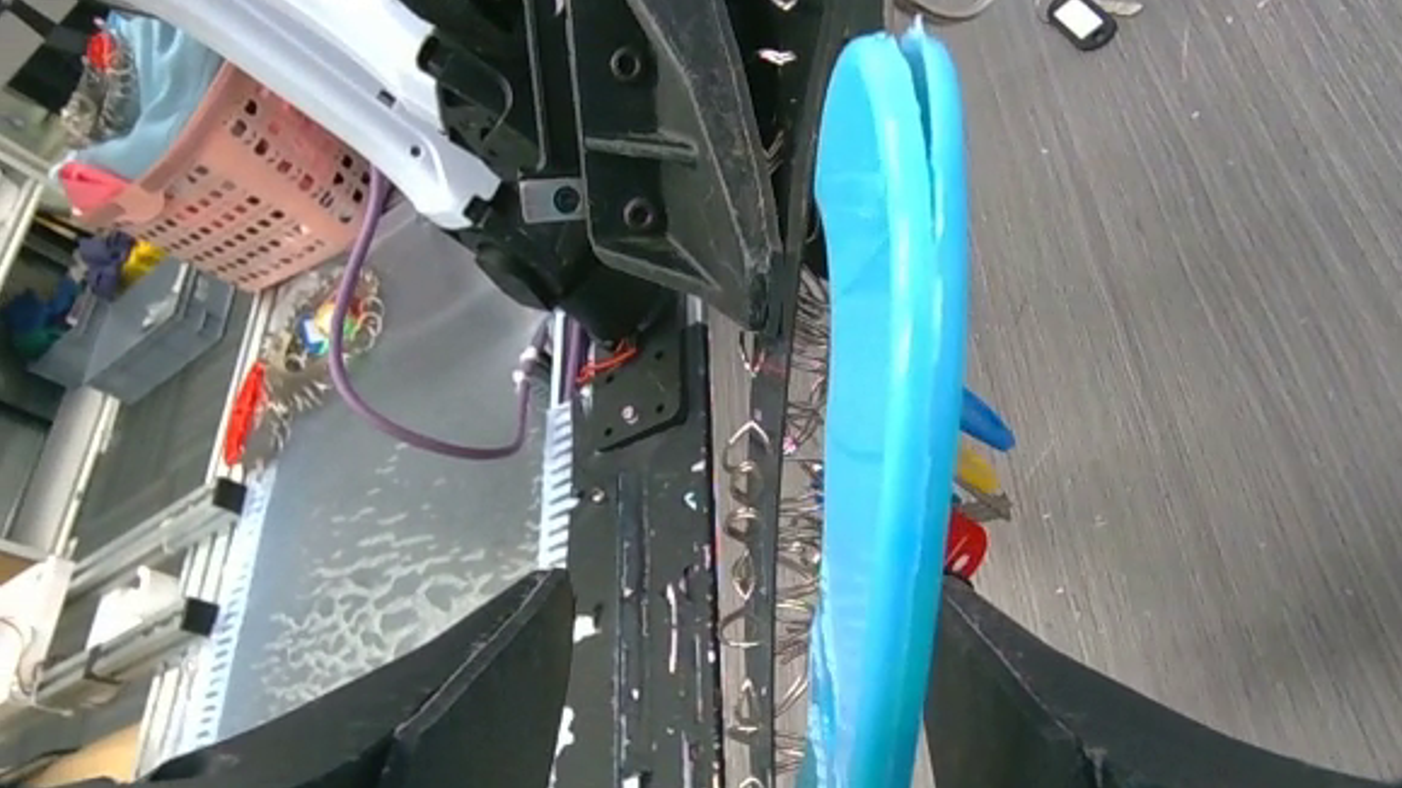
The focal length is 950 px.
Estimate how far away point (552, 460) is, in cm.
61.7
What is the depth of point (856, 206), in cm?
7.7
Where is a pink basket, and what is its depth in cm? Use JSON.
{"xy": [255, 197], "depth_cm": 84.9}
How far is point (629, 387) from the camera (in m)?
0.591
